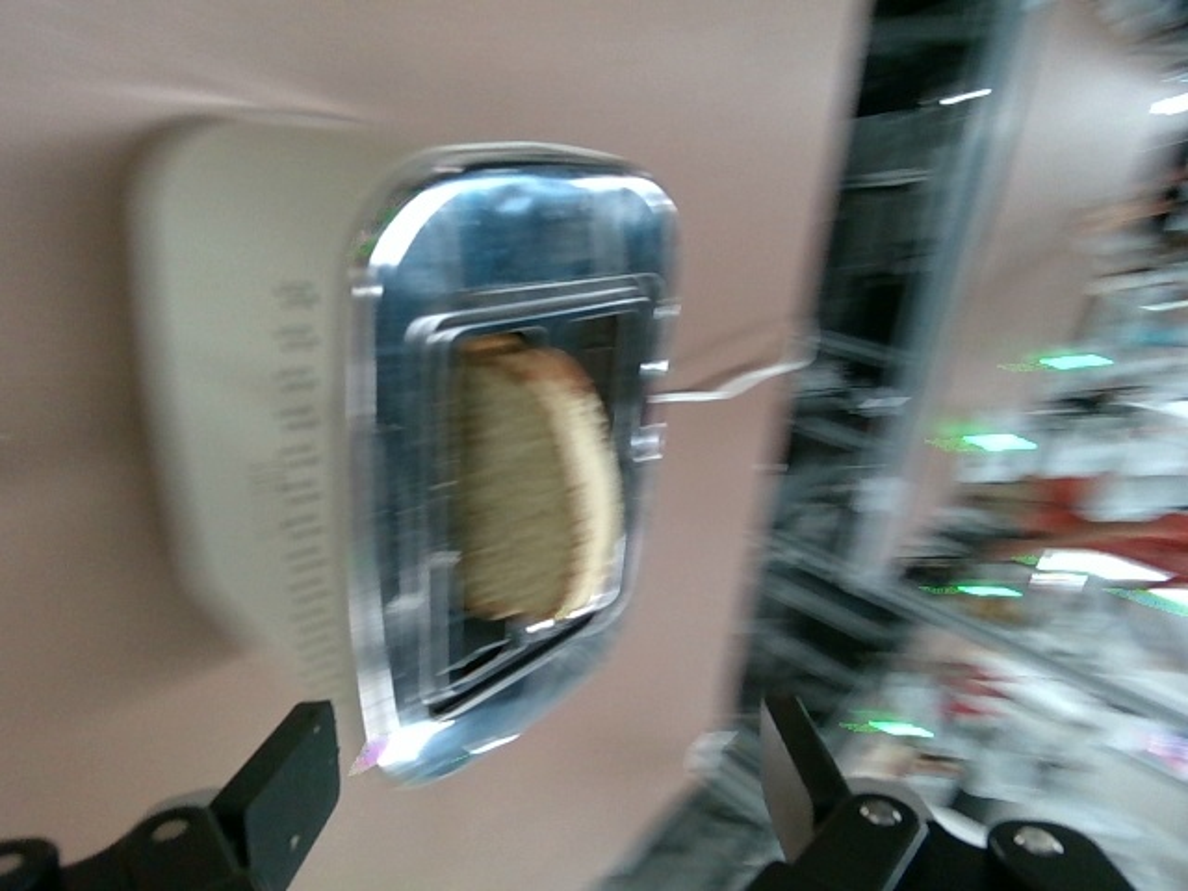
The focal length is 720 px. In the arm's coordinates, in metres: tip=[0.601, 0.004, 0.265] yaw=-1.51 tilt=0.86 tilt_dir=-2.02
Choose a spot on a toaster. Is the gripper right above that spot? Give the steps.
Toaster: at (240, 427)
Where the gripper would land: (307, 515)
Gap right in the image ≈ 0.001 m
Gap up in the image ≈ 0.015 m
Image right, in the arm's axes = (cos(yaw), sin(yaw)) = (cos(-1.51), sin(-1.51)) = (0.061, -0.998)
Image up, in the arm's axes = (-sin(yaw), cos(yaw)) = (0.998, 0.061)
Move = gap right × image right + gap up × image up = 0.001 × (0.061, -0.998) + 0.015 × (0.998, 0.061) = (0.015, 0.000) m
Target = tip + move = (0.601, 0.004) + (0.015, 0.000) = (0.616, 0.004) m
Length of the move = √(0.015² + 0.000²) = 0.015 m
Lined up (within 0.02 m)? 0.015 < 0.02, so yes
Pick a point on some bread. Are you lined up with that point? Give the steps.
Bread: at (537, 477)
Where the gripper would land: (307, 515)
Gap right in the image ≈ 0.059 m
Gap up in the image ≈ 0.008 m
Image right, in the arm's axes = (cos(yaw), sin(yaw)) = (cos(-1.51), sin(-1.51)) = (0.061, -0.998)
Image up, in the arm's axes = (-sin(yaw), cos(yaw)) = (0.998, 0.061)
Move = gap right × image right + gap up × image up = 0.059 × (0.061, -0.998) + 0.008 × (0.998, 0.061) = (0.012, -0.058) m
Target = tip + move = (0.601, 0.004) + (0.012, -0.058) = (0.613, -0.054) m
Length of the move = √(0.012² + (-0.058)²) = 0.059 m
Lined up (within 0.02 m)? 0.059 ≥ 0.02, so no
